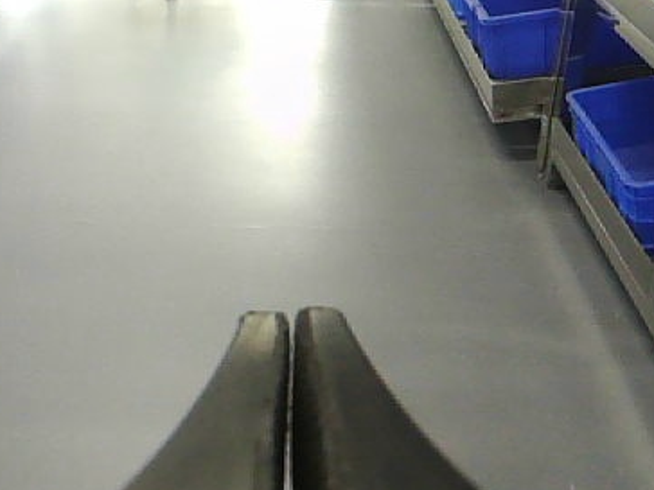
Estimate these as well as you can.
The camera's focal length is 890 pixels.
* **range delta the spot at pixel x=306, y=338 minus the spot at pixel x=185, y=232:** -1.86 metres.
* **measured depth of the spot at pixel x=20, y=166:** 2.23 metres.
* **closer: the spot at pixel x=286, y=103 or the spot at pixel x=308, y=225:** The spot at pixel x=308, y=225.
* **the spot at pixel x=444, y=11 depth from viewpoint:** 2.80 metres.
